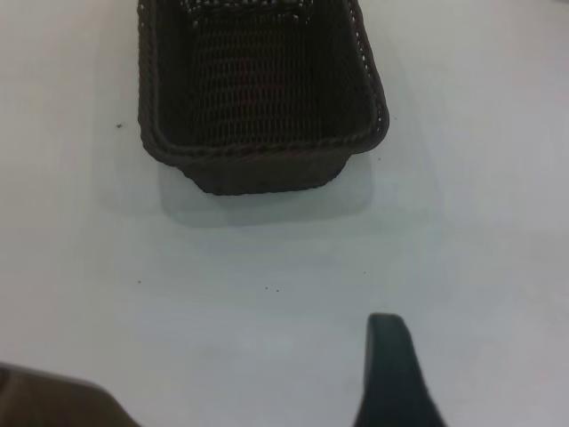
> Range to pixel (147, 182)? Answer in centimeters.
51.7 centimeters
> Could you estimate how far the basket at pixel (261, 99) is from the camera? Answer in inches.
22.6 inches
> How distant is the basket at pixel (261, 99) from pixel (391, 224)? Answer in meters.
0.193 meters
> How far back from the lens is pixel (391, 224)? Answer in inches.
20.0 inches
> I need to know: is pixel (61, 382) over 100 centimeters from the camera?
Nope
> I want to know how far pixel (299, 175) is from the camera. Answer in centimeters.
47.2 centimeters
